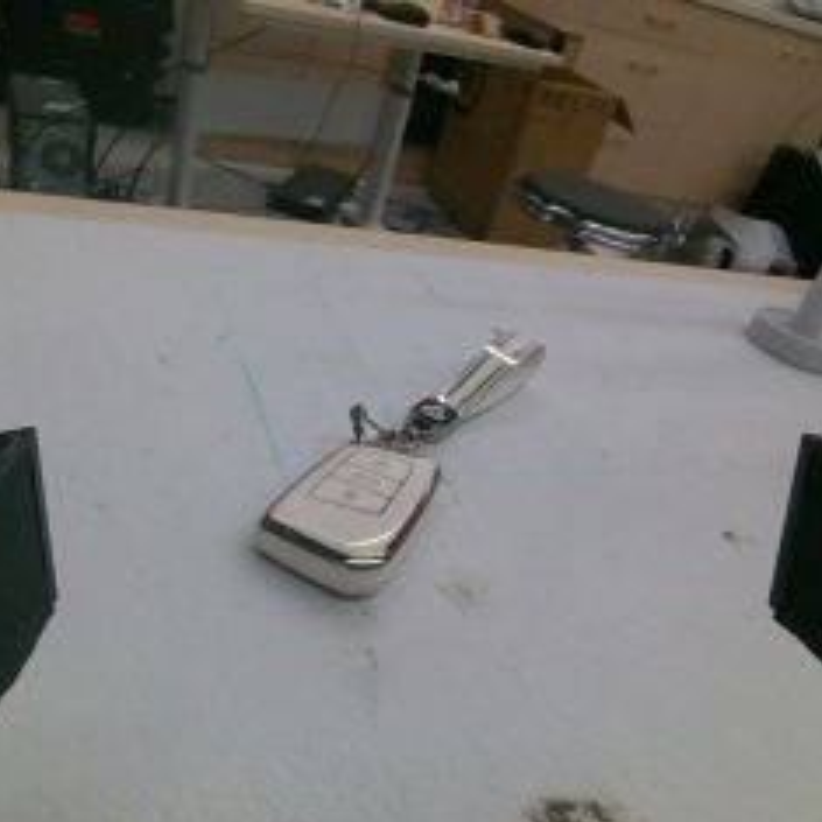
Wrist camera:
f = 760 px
From the image, the width of the fob seen at <337, 526> is estimated at 0.038m.
The fob seen at <337, 526> has a depth from the camera of 0.222m.
